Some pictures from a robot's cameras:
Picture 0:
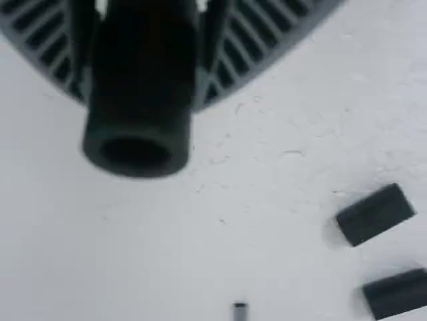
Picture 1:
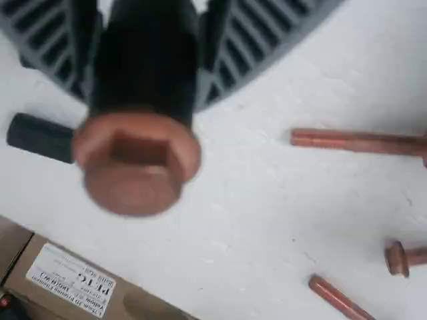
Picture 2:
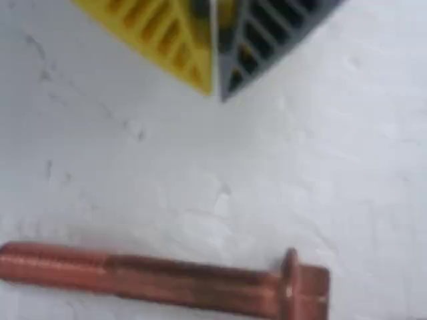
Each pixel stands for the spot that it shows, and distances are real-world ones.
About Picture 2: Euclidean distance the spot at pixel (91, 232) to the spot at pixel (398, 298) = 144 mm
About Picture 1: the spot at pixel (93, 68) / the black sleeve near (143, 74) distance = 12 mm
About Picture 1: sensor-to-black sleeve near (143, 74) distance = 53 mm
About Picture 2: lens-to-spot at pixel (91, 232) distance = 146 mm
